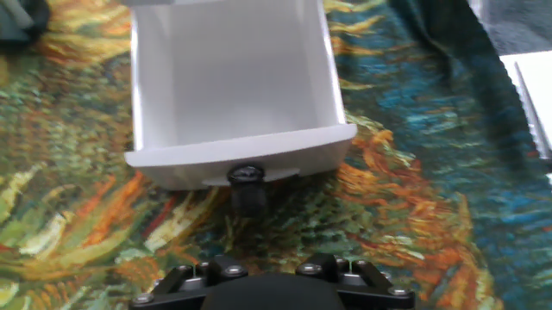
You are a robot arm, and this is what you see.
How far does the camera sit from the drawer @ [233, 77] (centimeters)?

39.8 cm

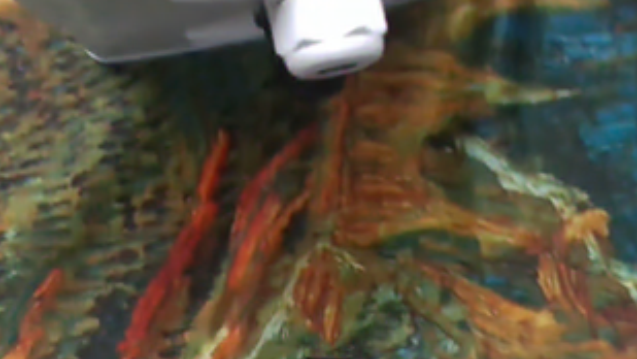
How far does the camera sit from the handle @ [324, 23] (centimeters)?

22.5 cm

